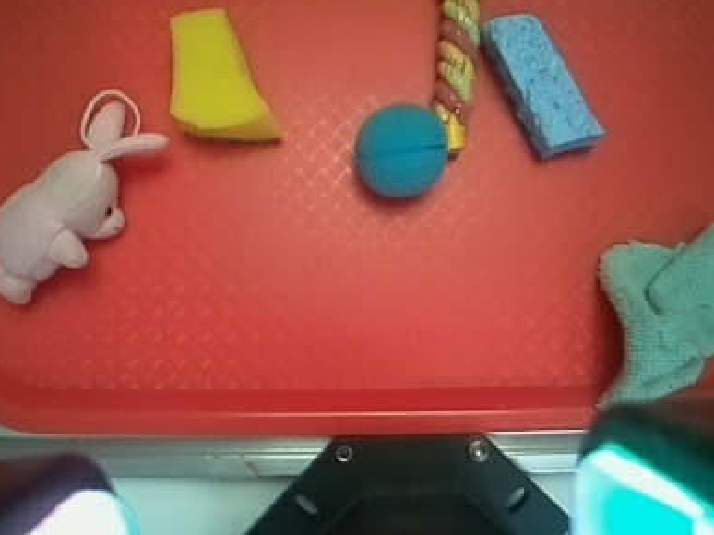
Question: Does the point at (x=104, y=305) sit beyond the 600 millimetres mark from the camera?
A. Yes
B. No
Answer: B

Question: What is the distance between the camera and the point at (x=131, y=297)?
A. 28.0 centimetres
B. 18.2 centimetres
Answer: A

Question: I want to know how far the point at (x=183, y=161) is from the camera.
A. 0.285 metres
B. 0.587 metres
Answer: A

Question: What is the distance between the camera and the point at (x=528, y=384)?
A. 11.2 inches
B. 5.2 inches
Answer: A

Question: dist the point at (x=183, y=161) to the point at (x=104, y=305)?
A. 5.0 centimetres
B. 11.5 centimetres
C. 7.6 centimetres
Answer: C

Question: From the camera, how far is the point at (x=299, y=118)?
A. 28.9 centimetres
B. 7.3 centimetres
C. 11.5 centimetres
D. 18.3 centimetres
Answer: A

